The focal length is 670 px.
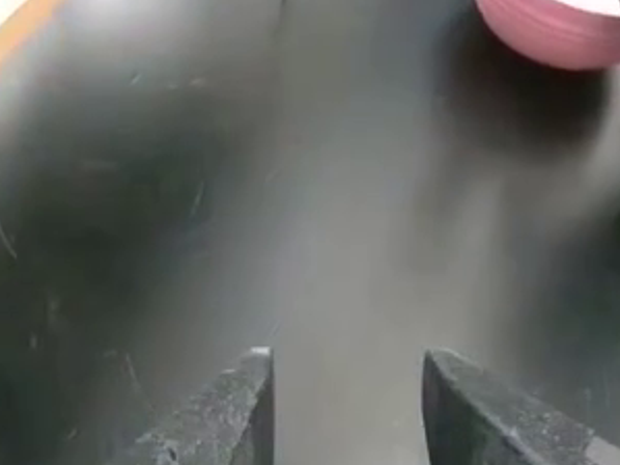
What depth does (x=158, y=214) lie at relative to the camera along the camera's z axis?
354 mm

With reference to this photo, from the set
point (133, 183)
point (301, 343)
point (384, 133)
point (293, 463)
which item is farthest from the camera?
point (384, 133)

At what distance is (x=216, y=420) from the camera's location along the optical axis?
0.253ft

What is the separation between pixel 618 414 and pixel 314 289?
0.16 metres

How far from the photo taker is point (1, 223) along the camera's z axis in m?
0.34

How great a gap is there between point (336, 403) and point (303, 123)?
0.569 feet

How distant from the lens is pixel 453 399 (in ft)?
0.29

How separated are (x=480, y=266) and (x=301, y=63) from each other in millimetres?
174

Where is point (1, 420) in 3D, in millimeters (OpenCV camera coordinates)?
(-135, 82, 284)

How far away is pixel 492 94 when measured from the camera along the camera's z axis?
17.21 inches

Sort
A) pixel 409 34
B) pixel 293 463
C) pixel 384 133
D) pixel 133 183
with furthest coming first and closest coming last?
1. pixel 409 34
2. pixel 384 133
3. pixel 133 183
4. pixel 293 463

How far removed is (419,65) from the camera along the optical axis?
44.5 centimetres

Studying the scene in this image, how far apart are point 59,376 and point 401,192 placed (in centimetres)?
20.5

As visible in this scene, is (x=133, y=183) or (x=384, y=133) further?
(x=384, y=133)

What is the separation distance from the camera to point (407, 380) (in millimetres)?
318

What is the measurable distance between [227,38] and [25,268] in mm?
201

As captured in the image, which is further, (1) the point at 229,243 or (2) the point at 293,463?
(1) the point at 229,243

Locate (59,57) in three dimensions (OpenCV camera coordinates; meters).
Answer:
(-0.155, -0.108, 0.412)

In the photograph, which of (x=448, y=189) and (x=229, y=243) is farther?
(x=448, y=189)

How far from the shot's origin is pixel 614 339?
344 millimetres

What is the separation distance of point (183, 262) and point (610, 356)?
0.22 meters

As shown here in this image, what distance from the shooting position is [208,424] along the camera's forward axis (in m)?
0.08

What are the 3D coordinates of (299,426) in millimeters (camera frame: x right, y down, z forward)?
(-5, 87, 299)
